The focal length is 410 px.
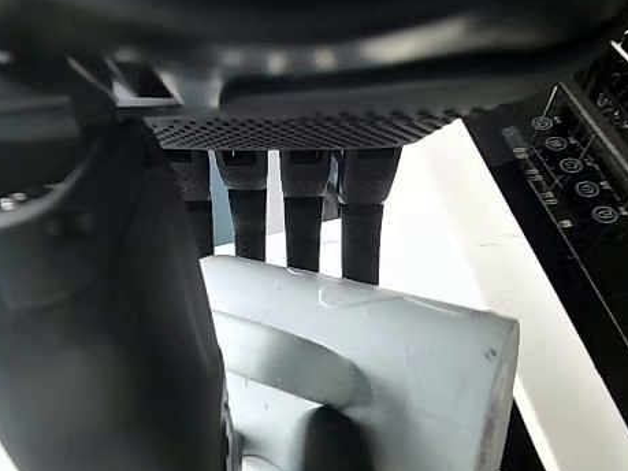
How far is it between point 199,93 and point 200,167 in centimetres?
6.7

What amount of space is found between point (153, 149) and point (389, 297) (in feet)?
0.252

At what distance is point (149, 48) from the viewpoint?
0.046 m

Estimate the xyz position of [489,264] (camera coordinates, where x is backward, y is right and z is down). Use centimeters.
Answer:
(-27.3, 11.1, 1.9)

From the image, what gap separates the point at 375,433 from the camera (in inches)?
3.52

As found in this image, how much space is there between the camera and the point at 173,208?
2.15 inches

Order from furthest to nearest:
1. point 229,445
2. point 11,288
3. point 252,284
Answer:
point 252,284 → point 229,445 → point 11,288

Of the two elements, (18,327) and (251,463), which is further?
(251,463)

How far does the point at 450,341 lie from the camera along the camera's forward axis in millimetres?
95

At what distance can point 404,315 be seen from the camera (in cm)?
10.5

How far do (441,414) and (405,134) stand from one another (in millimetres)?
58

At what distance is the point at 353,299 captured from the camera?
0.111m

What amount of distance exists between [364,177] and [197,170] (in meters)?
0.048

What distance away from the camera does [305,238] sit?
14.7 centimetres

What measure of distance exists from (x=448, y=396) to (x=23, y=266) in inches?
3.25

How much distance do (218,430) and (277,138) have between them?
0.054 metres

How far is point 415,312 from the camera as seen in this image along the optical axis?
0.105 metres

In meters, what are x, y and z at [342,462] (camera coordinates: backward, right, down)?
(-0.081, 0.006, 0.046)

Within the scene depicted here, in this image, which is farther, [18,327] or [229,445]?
[229,445]

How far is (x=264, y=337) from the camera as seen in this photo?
9.9cm

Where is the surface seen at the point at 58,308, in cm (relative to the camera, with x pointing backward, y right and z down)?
(-4.4, -2.9, 0.8)

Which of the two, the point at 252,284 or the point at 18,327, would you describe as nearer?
the point at 18,327

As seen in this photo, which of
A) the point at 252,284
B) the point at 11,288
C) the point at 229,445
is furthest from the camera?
the point at 252,284
